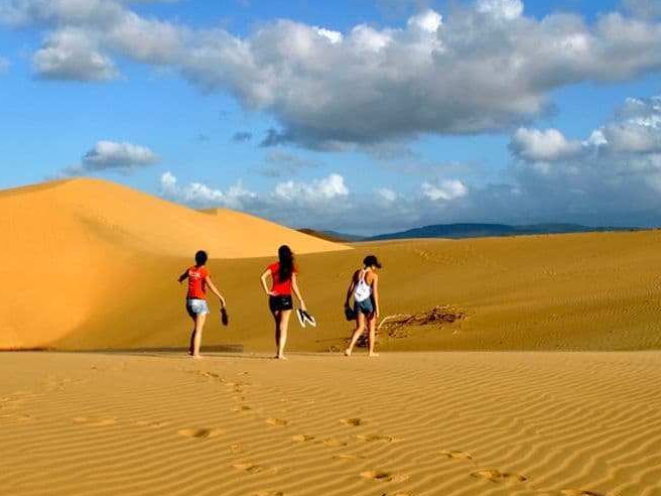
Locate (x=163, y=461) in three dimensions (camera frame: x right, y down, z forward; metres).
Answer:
(-1.12, 1.43, 5.32)

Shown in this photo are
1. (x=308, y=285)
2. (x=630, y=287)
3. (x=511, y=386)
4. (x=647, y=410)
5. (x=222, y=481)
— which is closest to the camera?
(x=222, y=481)

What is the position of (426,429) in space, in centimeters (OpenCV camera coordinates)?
(79, 151, 672)

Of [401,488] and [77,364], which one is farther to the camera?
[77,364]

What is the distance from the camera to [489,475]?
5323 mm

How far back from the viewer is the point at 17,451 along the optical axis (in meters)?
5.35

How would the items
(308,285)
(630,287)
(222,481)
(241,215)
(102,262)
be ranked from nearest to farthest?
(222,481)
(630,287)
(308,285)
(102,262)
(241,215)

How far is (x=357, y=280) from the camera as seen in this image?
516 inches

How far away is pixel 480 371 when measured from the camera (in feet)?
34.8

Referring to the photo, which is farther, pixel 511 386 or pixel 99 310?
pixel 99 310

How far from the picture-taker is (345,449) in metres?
5.91

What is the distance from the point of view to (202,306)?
12.7m

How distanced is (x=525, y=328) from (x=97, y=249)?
2133cm

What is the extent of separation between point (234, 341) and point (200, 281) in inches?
397

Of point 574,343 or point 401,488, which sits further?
point 574,343

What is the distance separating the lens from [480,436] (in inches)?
258

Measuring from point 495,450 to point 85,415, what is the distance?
3.35 metres

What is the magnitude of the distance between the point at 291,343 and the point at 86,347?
8028mm

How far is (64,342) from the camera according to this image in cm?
2699

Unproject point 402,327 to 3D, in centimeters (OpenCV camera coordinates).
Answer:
(194, 216, 2197)

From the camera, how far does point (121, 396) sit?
7807 millimetres

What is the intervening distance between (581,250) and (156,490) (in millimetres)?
26520

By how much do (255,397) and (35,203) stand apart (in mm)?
34282
